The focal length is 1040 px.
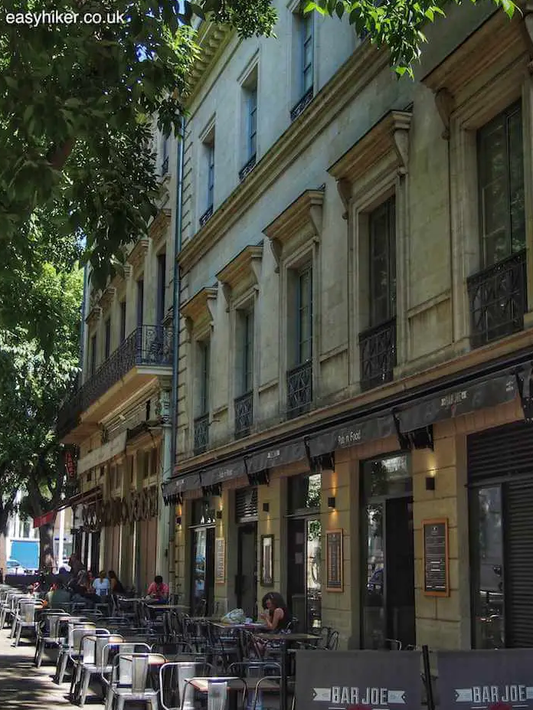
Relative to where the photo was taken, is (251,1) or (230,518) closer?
(251,1)

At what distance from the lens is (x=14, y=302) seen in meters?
12.9

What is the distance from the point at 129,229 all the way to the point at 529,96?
4.22 metres

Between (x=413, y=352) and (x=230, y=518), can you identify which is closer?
(x=413, y=352)

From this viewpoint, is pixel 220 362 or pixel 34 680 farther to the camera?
pixel 220 362

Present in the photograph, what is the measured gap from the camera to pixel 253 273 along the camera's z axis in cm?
1910

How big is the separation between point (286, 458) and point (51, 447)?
25.8 m

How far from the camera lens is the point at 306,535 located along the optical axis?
16.5 meters

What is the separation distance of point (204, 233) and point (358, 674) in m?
16.7

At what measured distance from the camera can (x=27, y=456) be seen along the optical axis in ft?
122

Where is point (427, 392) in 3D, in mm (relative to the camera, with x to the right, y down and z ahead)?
(1782, 415, 11530)

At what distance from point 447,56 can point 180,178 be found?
14396mm

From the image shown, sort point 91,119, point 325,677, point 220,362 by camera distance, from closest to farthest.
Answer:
point 325,677 < point 91,119 < point 220,362

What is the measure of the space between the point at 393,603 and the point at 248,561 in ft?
21.6

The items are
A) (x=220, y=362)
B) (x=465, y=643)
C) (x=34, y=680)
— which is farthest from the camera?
(x=220, y=362)

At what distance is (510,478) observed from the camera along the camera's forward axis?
10.7 metres

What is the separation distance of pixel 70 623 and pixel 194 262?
10997 millimetres

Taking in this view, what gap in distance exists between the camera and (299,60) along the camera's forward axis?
18.1 meters

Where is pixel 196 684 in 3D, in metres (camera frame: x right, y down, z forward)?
(-0.61, 2.88, 9.13)

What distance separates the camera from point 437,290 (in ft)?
39.6

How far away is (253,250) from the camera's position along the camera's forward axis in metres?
18.9

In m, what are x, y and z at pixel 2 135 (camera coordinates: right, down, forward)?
(-2.23, -1.85, 8.77)

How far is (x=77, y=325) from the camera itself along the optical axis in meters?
39.2
